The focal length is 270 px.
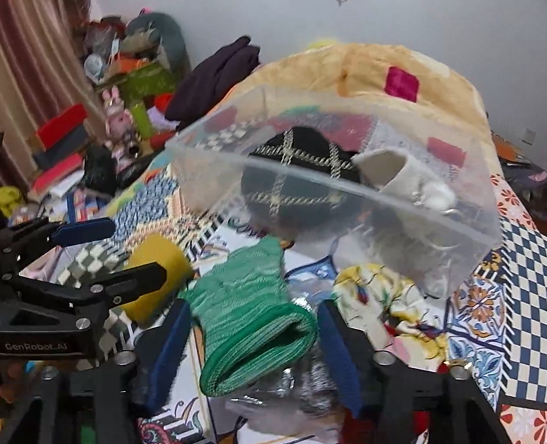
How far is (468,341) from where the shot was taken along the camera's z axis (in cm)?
14.6

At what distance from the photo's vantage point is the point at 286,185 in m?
0.178

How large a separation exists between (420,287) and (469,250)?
0.187ft

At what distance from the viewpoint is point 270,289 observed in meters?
0.136

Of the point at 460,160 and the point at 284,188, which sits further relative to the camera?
the point at 460,160

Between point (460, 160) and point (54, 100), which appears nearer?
point (460, 160)

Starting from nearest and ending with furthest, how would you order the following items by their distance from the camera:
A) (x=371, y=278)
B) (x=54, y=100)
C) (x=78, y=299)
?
(x=78, y=299), (x=371, y=278), (x=54, y=100)

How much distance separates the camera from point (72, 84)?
1244mm

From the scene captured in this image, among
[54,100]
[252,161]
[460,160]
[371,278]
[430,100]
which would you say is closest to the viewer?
[371,278]

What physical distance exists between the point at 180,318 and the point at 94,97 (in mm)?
1953

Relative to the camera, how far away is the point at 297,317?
10.6 centimetres

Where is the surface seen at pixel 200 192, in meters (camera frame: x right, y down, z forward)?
(-0.065, -0.027, 0.234)

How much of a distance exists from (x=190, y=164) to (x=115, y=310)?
13.5 centimetres

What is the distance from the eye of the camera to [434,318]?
0.162 metres

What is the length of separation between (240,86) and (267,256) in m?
0.703

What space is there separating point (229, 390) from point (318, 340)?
4.5cm

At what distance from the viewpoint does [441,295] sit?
0.564 ft

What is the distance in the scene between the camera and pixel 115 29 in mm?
1297

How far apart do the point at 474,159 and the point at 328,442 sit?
542mm

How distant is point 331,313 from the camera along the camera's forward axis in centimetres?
10.0

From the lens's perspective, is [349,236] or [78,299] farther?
[349,236]

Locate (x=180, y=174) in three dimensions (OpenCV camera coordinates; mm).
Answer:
(-81, -43, 226)

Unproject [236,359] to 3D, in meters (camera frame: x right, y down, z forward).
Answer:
(-0.015, 0.057, 0.102)
